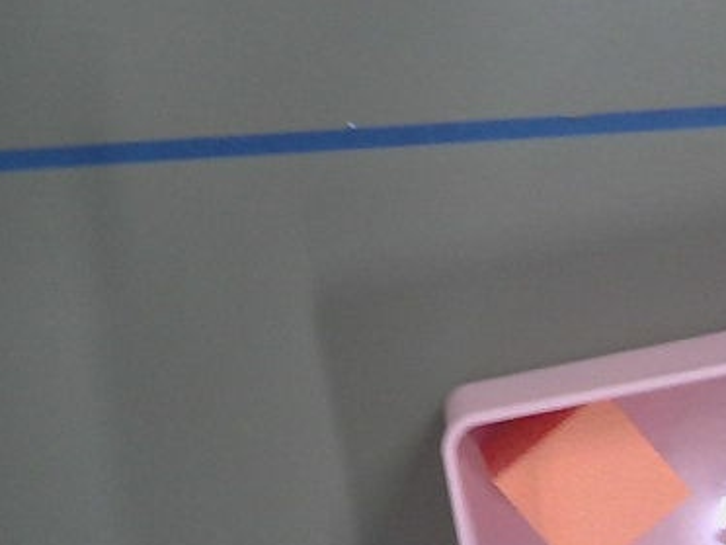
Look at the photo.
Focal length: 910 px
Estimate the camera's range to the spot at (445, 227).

It's roughly 434 mm from the lens.

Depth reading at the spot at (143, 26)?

Roughly 430 mm from the viewpoint.

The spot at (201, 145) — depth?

It's about 432 mm away.

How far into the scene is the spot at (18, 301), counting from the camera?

About 438 mm from the camera.

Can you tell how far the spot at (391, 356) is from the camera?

Close to 438 mm.

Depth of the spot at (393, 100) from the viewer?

The camera is 431 mm from the spot at (393, 100).

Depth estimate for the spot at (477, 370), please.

Roughly 438 mm from the viewpoint.

